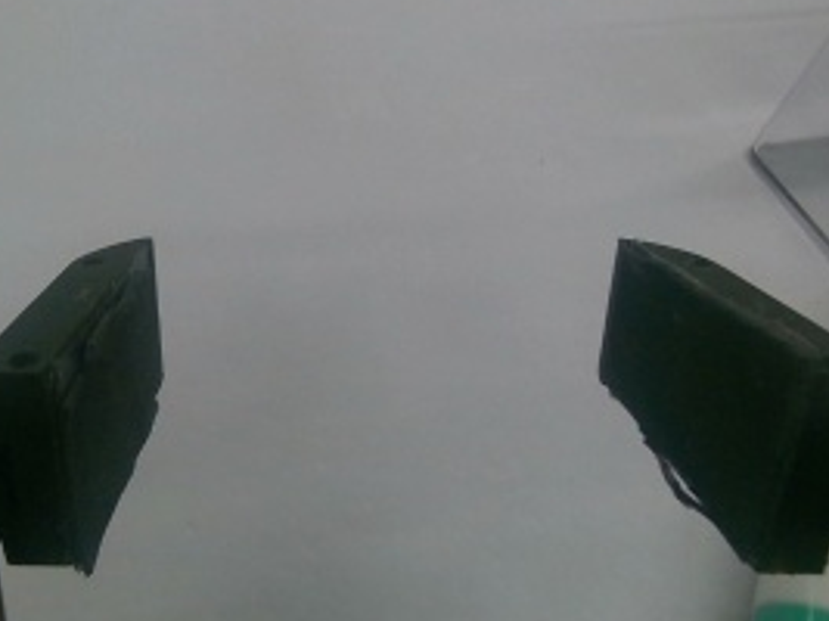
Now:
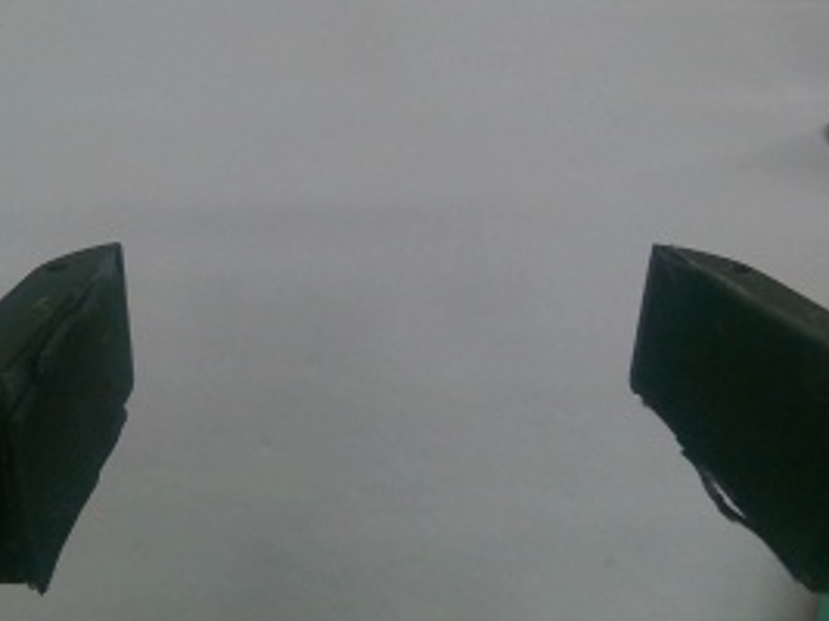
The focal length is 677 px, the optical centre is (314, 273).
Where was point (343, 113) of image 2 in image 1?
[270, 169]
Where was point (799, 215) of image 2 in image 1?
[725, 243]
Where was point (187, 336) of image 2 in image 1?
hidden
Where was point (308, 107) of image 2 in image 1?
[236, 165]
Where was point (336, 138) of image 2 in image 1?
[264, 195]
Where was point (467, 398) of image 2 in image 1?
[397, 461]
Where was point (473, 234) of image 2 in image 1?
[402, 287]
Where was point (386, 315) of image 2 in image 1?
[315, 378]
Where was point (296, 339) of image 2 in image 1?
[224, 411]
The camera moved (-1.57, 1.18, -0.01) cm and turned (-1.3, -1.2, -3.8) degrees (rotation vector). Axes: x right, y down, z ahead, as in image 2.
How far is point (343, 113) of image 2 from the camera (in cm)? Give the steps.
Same point in image 1: (270, 169)
Lens distortion: small
With the camera's turn undone = (270, 169) rotated by (1.3, 1.2, 3.8) degrees = (292, 151)
Disparity in x = 292 - 343 = -51 px
Pixels from centre = 292 - 314 = -22 px
Depth = (focal length * move right - pixels from centre * move ahead) / disparity = (677 * (-1.57) - (-22) * (-0.01)) / (-51) = (-1062.89 - 0.22) / (-51) = -1063.11 / (-51) = 20.8 cm
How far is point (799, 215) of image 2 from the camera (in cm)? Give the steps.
Same point in image 1: (725, 243)
Lens distortion: small
With the camera's turn undone = (725, 243) rotated by (1.3, 1.2, 3.8) degrees = (747, 255)
Disparity in x = 747 - 799 = -52 px
Pixels from centre = 747 - 314 = 433 px
Depth = (focal length * move right - pixels from centre * move ahead) / disparity = (677 * (-1.57) - 433 * (-0.01)) / (-52) = (-1062.89 - (-4.33)) / (-52) = -1058.56 / (-52) = 20.4 cm
